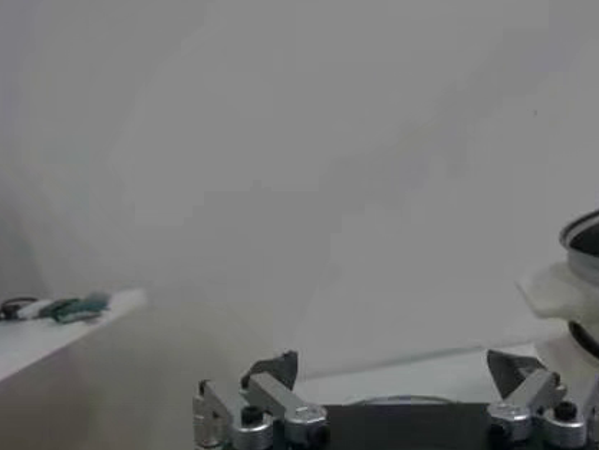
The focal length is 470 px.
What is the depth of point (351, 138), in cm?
67.1
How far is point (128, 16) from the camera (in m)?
0.66
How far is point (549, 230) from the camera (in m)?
0.68
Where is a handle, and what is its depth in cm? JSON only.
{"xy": [560, 296], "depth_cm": 31.7}
